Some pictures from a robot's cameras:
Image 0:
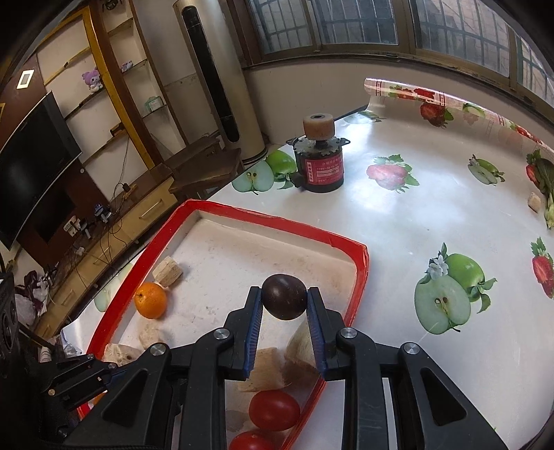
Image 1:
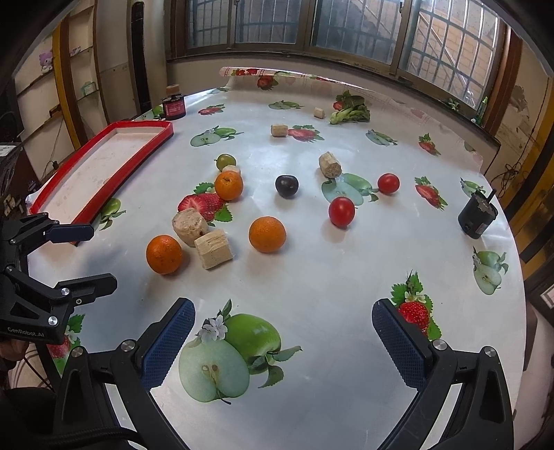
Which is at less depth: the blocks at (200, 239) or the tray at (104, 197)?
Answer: blocks
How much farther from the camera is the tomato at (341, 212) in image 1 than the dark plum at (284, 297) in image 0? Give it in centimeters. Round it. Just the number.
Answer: 11
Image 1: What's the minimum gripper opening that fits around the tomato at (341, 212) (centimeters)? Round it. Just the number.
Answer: 3
